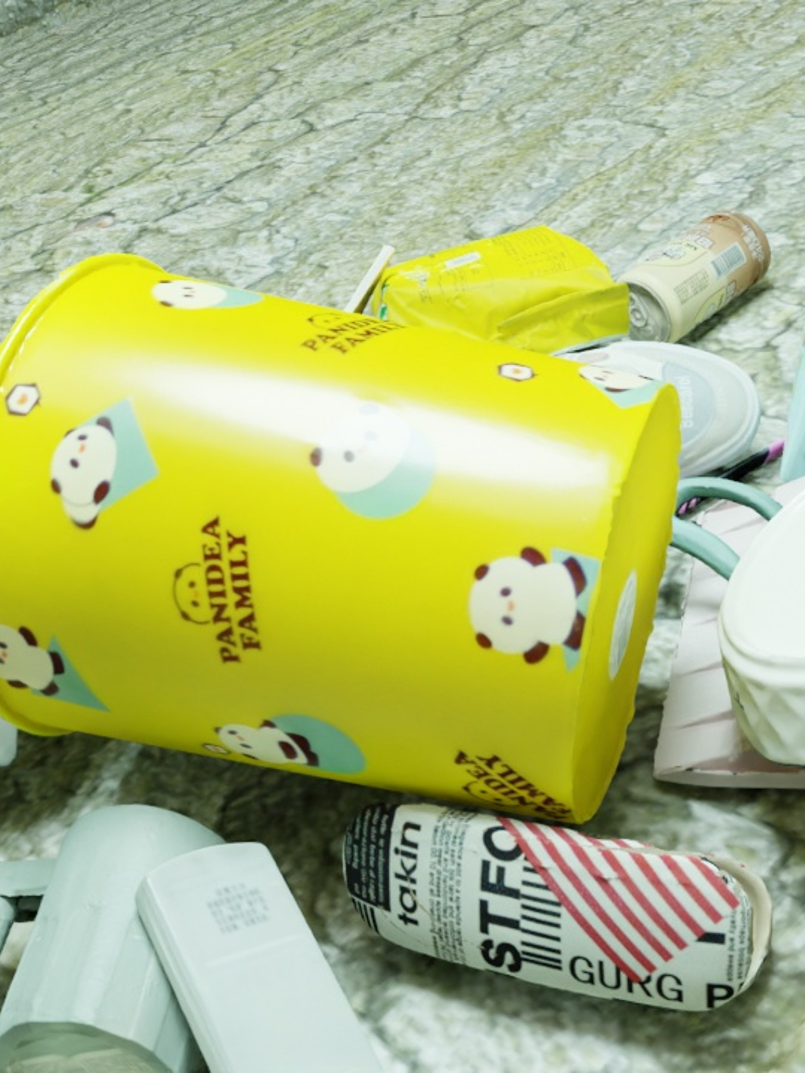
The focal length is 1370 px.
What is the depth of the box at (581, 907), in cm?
54.4
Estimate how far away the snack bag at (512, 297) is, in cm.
93.3
